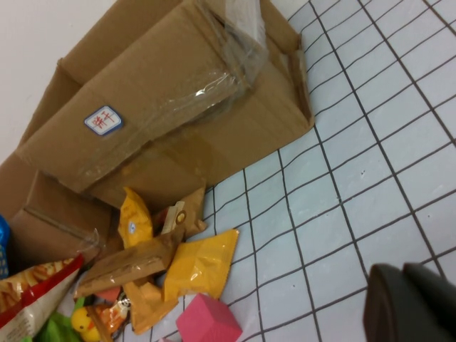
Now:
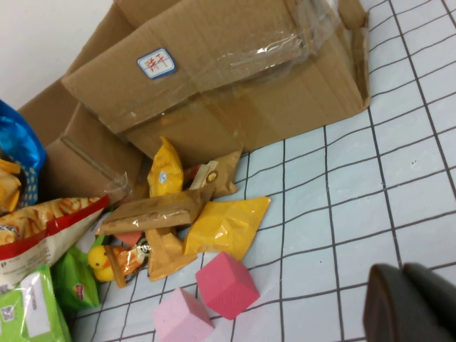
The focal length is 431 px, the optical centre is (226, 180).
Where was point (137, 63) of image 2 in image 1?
[85, 123]
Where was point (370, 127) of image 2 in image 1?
[318, 144]
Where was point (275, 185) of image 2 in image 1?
[241, 215]
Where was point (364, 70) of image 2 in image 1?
[304, 91]
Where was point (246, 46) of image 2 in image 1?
[185, 91]
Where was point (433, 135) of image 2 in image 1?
[376, 143]
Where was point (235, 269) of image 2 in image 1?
[213, 310]
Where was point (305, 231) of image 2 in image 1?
[275, 257]
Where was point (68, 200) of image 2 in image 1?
[42, 266]
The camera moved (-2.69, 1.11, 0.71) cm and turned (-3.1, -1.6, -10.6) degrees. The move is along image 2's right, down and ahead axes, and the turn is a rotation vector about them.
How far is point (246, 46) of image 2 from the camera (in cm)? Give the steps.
Same point in image 1: (185, 91)
Lens distortion: small
Without the rotation = (185, 91) rotated by (3.1, 1.6, 10.6) degrees = (216, 62)
Parallax in x = 216 - 246 = -30 px
Pixels from centre = 216 - 226 = -10 px
Depth = (focal length · move right - pixels from centre · move ahead) / parallax = (431 · (-2.69) - (-10) · 0.71) / (-30) = (-1159.39 - (-7.1)) / (-30) = -1152.29 / (-30) = 38.4 cm
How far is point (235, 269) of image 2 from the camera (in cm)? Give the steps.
Same point in image 1: (213, 310)
Lens distortion: small
Without the rotation = (213, 310) rotated by (3.1, 1.6, 10.6) degrees = (204, 282)
Parallax in x = 204 - 235 = -31 px
Pixels from centre = 204 - 226 = -22 px
Depth = (focal length · move right - pixels from centre · move ahead) / parallax = (431 · (-2.69) - (-22) · 0.71) / (-31) = (-1159.39 - (-15.62)) / (-31) = -1143.77 / (-31) = 36.9 cm
